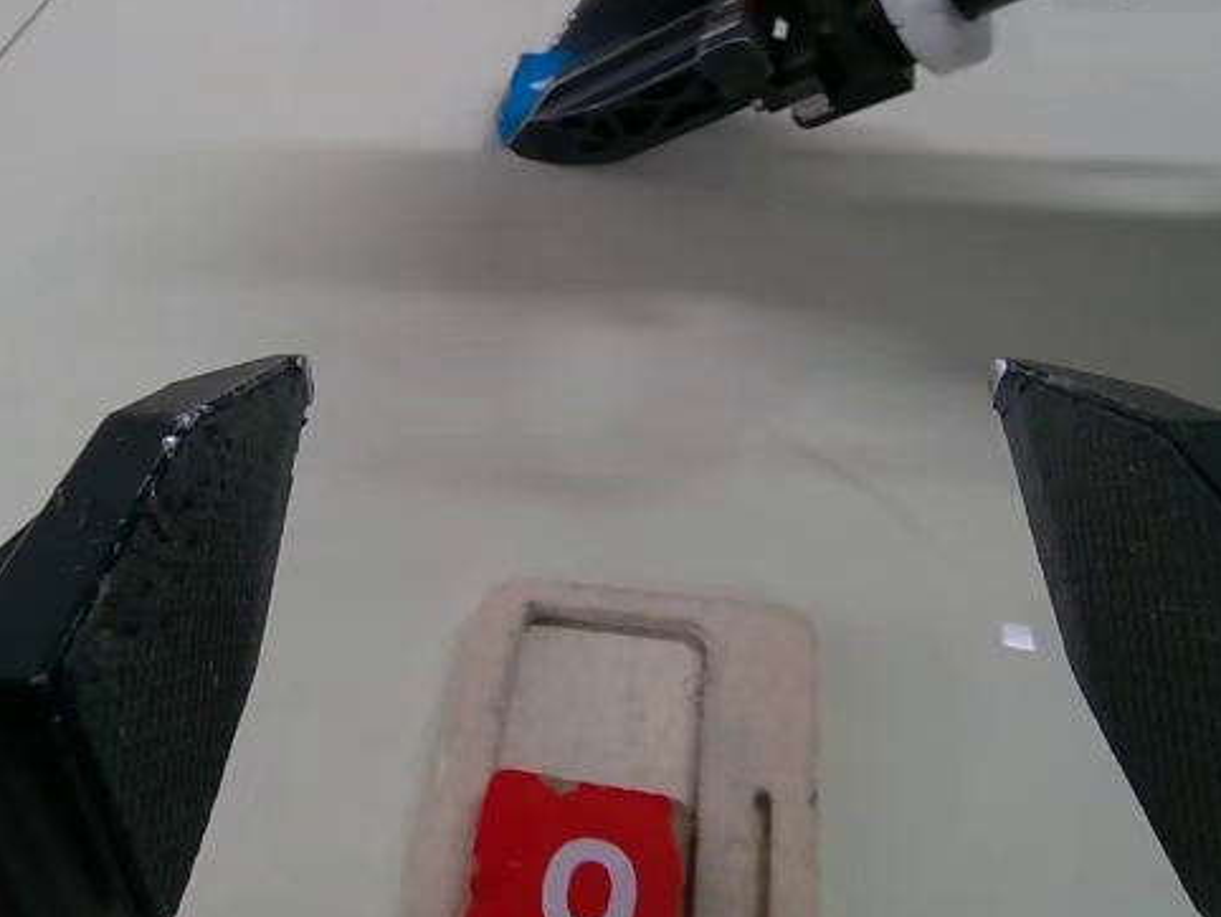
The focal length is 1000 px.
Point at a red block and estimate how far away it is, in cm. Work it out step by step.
Pixel: (566, 849)
Edge pixels: (475, 845), (684, 862)
Size in pixels = √((684 - 475)² + (862 - 845)²) = 210 px
Actual size ≈ 3.1 cm
Depth = focal length · actual size / size in pixels = 1000 · 3.1 / 210 = 14.8 cm
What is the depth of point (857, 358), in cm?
21.6
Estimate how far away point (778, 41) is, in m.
0.22
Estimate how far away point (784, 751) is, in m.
0.16
